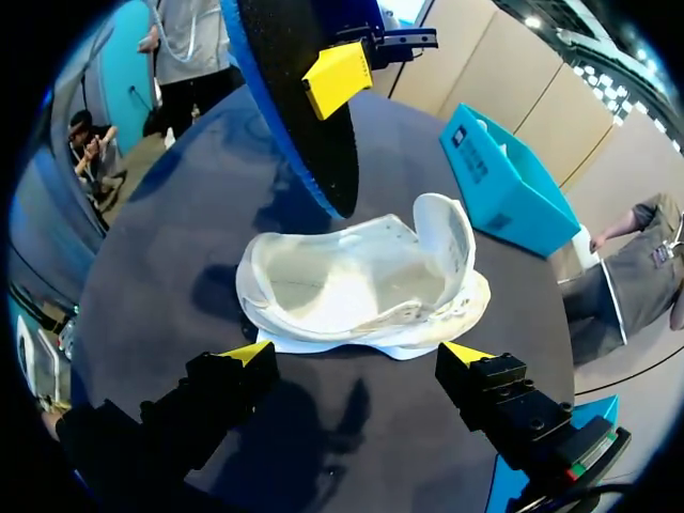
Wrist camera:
Please report the distance between the lens and point (326, 92). In camera coordinates, point (326, 92) has a depth of 0.067 m.
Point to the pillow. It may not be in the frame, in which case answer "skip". skip
Give the depth of the shoe at pixel (363, 278) relative to the camera. It may not be in the frame, in which case answer "skip". The distance from the camera to the shoe at pixel (363, 278) is 0.210 m.
